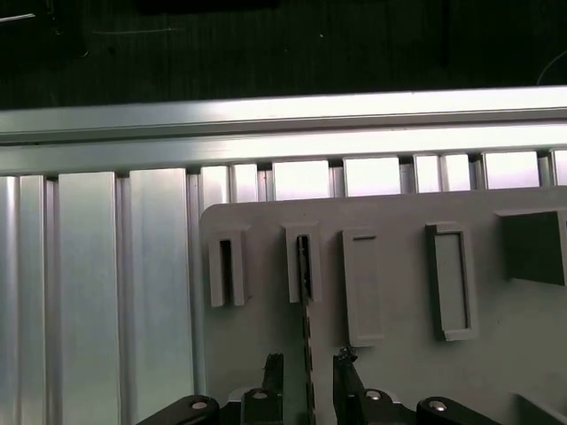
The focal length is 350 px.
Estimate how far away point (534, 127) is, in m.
0.199
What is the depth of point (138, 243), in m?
0.190
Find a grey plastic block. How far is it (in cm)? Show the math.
Location: (449, 247)
Opposite edges: (448, 222), (456, 340)
Apparent size = √((456 − 448)² + (340 − 222)²) = 118 px
Real size ≈ 5.9 cm
Distance = focal length × real size ÷ apparent size = 350 × 5.9 ÷ 118 = 17.5 cm
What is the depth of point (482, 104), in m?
0.198
